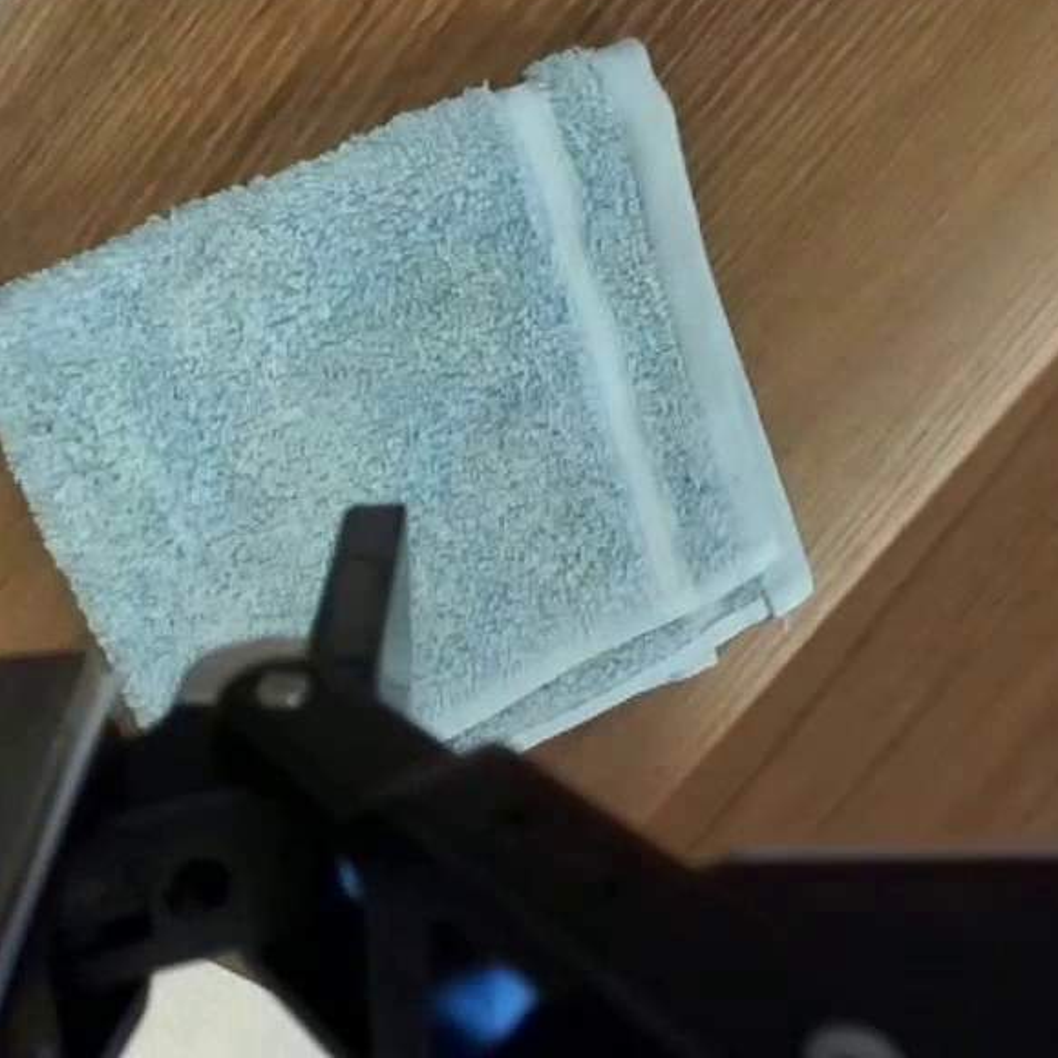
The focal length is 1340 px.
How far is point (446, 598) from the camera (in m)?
0.343
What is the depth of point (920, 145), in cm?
35.4
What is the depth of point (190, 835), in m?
0.103
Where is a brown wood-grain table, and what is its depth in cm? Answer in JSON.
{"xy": [1029, 110], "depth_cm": 35.6}
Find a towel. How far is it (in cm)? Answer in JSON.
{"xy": [408, 366], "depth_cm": 32.5}
